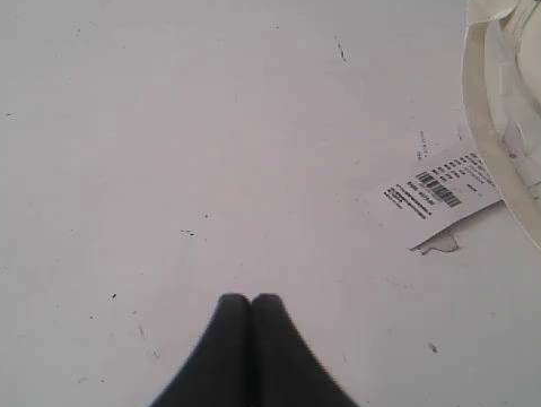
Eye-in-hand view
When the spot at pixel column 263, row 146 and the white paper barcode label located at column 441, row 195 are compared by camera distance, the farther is the spot at pixel column 263, row 146.
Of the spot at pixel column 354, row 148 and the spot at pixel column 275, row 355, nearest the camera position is the spot at pixel column 275, row 355.
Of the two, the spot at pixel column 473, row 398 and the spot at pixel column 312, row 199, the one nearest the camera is the spot at pixel column 473, row 398.
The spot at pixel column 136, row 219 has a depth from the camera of 339 millimetres.
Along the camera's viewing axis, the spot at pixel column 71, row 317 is 290 millimetres out.
